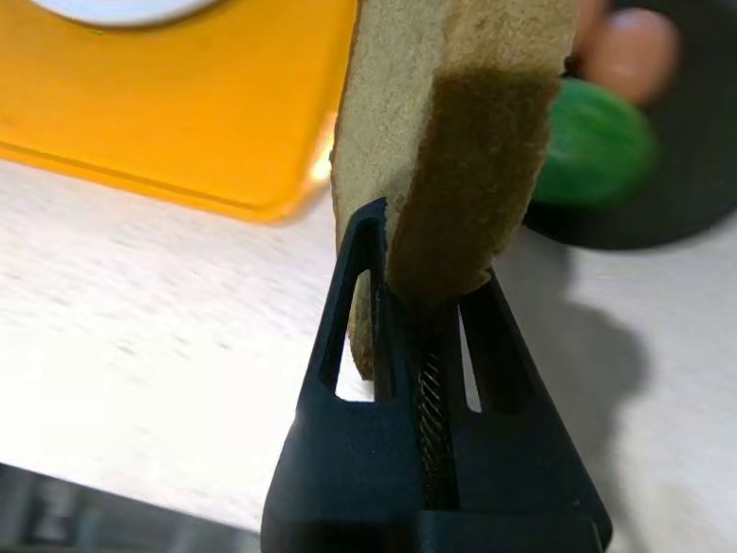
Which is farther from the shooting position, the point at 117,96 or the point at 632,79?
the point at 117,96

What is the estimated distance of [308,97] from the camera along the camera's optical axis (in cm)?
36.8

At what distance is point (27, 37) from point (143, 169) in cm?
11.7

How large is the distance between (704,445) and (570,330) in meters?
0.10

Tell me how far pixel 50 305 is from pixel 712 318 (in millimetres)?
382

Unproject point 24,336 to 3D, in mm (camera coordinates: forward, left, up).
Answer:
(350, 201, -35)

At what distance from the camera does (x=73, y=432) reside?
0.34m

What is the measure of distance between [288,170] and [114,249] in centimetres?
11.3

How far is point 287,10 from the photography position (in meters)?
0.37

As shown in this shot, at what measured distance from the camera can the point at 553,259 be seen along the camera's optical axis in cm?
35.9

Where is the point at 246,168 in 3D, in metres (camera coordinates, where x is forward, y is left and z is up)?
(0.361, 0.073, 0.065)

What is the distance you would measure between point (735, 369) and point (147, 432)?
13.14 inches

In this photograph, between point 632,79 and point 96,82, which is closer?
point 632,79

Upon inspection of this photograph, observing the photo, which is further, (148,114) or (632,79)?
(148,114)

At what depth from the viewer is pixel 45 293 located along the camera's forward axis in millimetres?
353

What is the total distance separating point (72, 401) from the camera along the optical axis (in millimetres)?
346

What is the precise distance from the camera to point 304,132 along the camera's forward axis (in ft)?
1.20

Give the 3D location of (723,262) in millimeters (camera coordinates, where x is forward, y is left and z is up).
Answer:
(359, -205, 9)

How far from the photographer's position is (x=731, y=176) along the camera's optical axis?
352 millimetres

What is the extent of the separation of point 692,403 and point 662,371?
0.078 ft

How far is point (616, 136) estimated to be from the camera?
0.984ft
